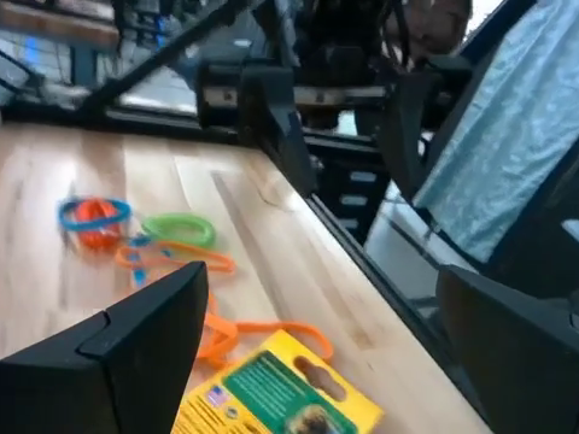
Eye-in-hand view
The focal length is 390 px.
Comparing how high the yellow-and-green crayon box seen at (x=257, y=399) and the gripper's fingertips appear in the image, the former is lower.
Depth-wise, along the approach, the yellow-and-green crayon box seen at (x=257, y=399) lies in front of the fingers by 5.0 cm.
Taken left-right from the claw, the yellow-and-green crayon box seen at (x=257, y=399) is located 2.5 cm left.
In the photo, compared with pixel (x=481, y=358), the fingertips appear higher.
